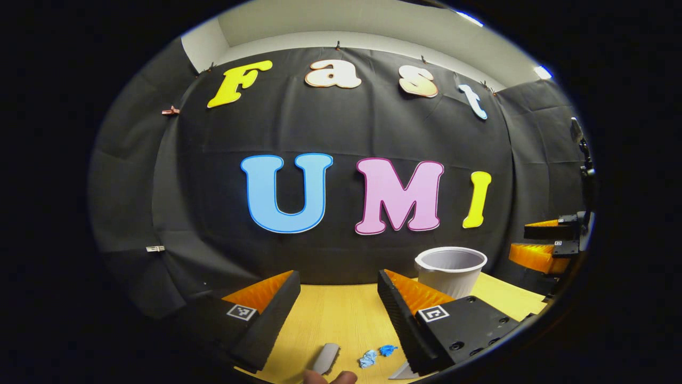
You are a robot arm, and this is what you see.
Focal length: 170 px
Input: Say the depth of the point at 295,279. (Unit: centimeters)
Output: The point at 295,279 sits about 13 cm away.
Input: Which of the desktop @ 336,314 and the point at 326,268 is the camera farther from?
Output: Probably the point at 326,268.
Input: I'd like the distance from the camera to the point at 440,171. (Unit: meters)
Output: The depth is 0.53 m.
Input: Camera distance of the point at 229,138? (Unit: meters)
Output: 0.47 m.
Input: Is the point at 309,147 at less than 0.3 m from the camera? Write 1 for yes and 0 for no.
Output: 0
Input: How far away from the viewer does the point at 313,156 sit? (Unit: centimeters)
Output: Roughly 49 cm from the viewpoint.
